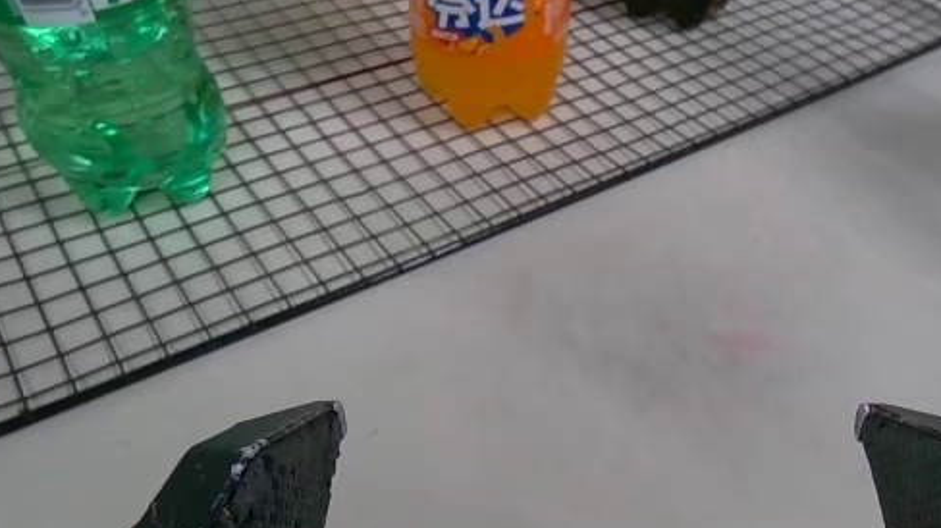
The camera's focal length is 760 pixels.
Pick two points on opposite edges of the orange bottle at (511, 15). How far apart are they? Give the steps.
Physical size ≈ 5.9 cm
Opposite edges: (411, 15), (567, 15)
Apparent size = 567 - 411 = 156 px
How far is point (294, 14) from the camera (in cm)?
36.9
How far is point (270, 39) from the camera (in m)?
0.35
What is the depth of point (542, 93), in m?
0.31
